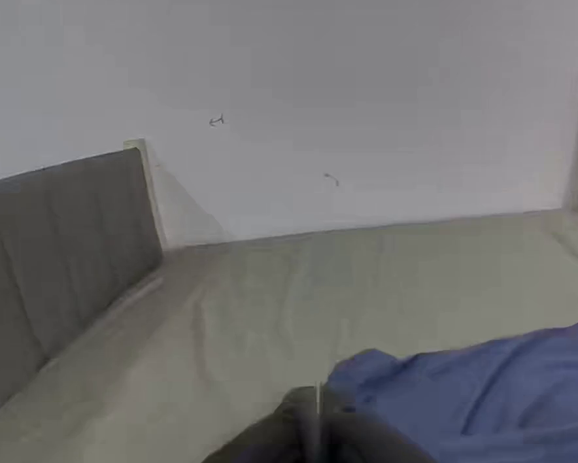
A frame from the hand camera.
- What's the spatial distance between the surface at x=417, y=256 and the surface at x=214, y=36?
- Roughly 88.2 centimetres in a straight line.
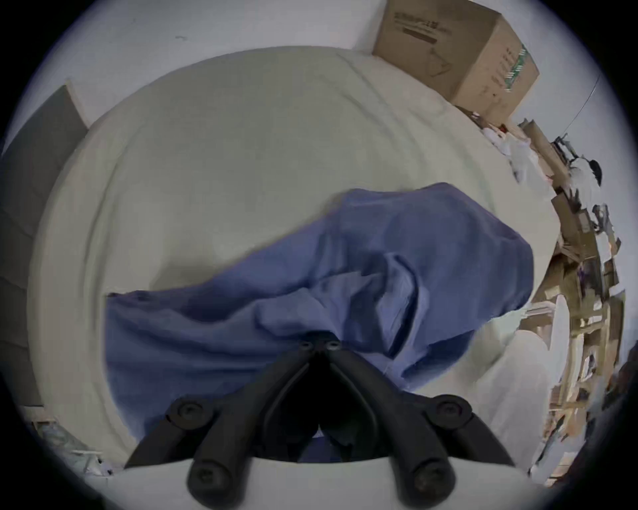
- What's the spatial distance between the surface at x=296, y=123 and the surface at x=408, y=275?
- Roughly 22.8 centimetres in a straight line.
